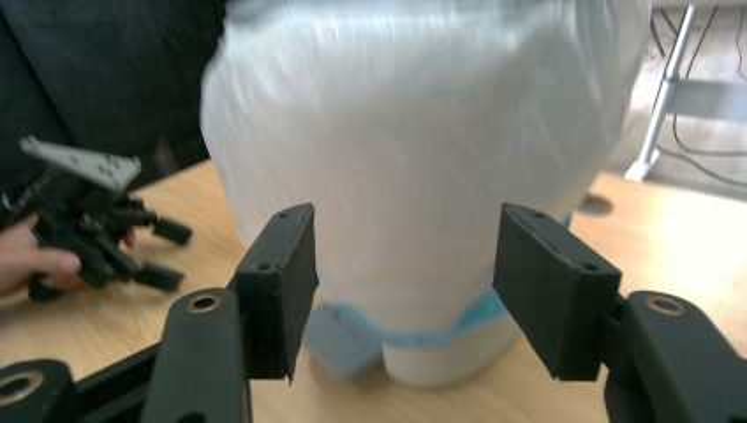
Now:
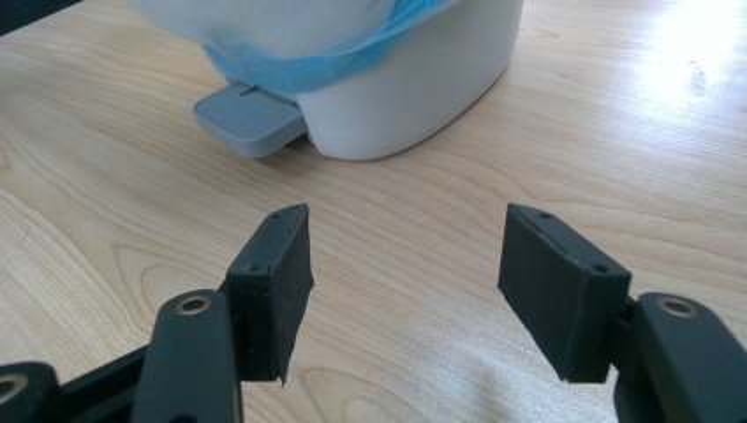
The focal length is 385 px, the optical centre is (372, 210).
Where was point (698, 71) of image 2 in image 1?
hidden
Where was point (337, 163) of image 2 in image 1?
[403, 388]
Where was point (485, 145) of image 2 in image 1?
[520, 387]
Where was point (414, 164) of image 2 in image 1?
[463, 398]
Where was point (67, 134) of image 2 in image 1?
hidden
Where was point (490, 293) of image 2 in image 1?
out of view
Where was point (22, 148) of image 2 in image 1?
[151, 320]
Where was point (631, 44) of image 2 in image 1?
hidden
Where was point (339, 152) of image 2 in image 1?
[405, 378]
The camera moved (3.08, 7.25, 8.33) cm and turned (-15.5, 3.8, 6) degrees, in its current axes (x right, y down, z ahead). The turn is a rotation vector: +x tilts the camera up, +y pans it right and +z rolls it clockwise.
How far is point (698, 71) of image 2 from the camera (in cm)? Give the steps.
Same point in image 1: hidden, so can't triangulate
Estimated depth: about 22.6 cm
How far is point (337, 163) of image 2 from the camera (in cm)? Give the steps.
Same point in image 1: (403, 388)
Lens distortion: small
Corrected for the turn = (403, 388) rotated by (15.5, -3.8, -6) degrees = (388, 270)
Parallax in y = 270 - 163 = 107 px
Pixels from centre = 270 - 210 = 60 px
Depth = (focal length * move down - pixels from centre * move ahead) / parallax = (385 * 7.25 - 60 * 8.33) / 107 = (2791.25 - 499.8) / 107 = 2291.45 / 107 = 21.4 cm
